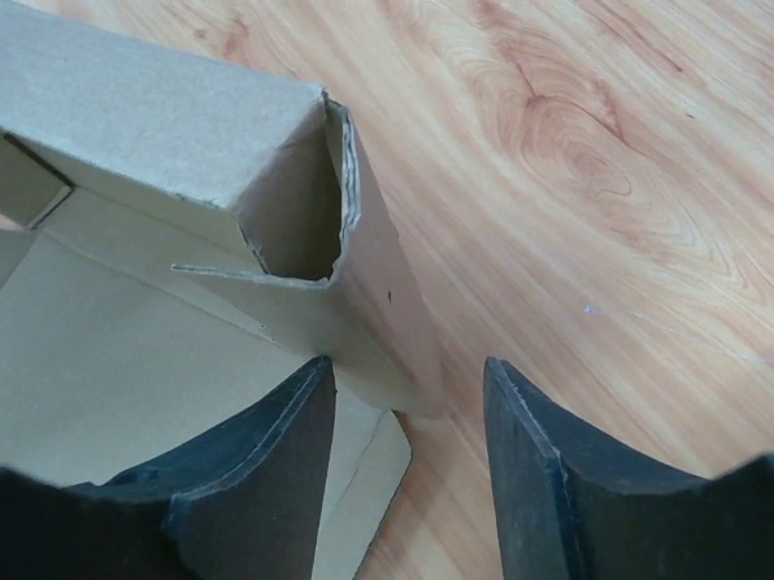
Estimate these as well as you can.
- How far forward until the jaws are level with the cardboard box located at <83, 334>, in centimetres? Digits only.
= 6.5
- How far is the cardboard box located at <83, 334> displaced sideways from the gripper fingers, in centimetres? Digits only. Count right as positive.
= -13.7
